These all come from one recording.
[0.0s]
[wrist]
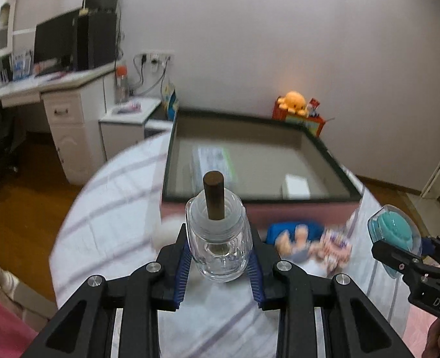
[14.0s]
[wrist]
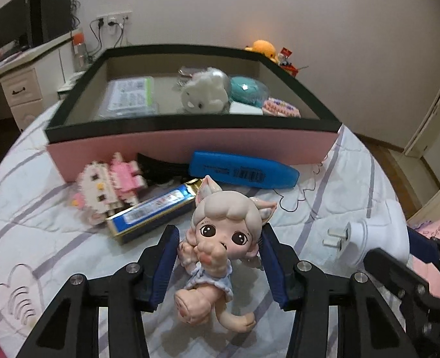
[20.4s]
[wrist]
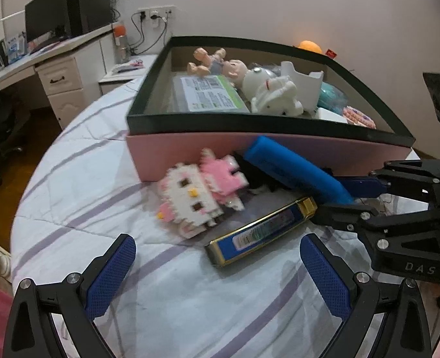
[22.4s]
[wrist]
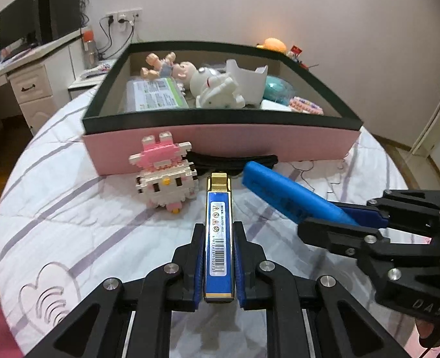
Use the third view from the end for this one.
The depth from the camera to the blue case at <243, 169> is 0.157 m.
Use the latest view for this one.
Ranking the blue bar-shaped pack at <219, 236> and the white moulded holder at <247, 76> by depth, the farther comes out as the white moulded holder.
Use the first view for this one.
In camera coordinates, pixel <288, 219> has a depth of 0.236 m.
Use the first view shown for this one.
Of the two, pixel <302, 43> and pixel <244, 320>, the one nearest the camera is pixel <244, 320>.
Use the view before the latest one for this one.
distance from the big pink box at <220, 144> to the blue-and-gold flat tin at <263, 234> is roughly 0.061 m
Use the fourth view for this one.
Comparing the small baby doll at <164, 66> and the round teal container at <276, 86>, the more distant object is the round teal container.
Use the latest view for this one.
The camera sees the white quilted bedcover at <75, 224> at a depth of 0.120 m.
